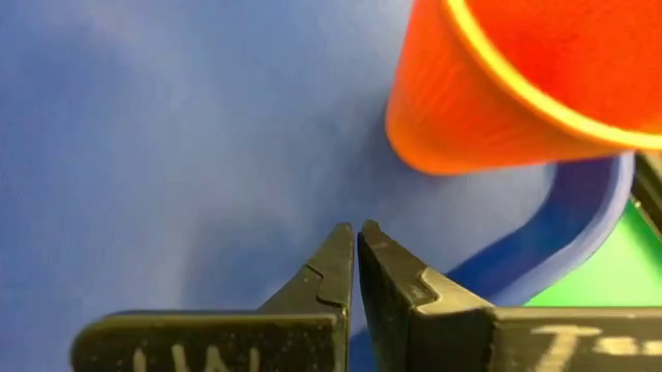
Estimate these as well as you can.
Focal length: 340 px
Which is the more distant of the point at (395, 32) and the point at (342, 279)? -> the point at (395, 32)
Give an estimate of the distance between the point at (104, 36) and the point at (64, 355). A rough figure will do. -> 14 centimeters
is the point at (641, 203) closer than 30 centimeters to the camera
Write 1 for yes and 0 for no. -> 1
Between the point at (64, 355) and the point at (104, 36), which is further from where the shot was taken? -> the point at (104, 36)
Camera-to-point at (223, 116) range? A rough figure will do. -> 15 centimeters
